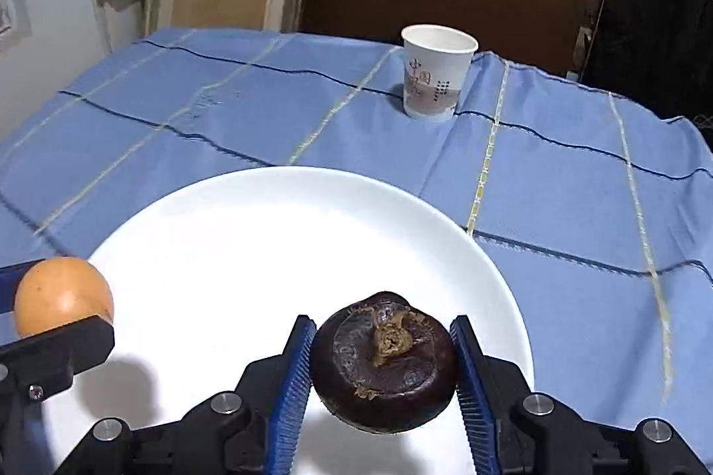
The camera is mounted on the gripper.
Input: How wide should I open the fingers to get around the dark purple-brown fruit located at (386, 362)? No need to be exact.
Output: 39 mm
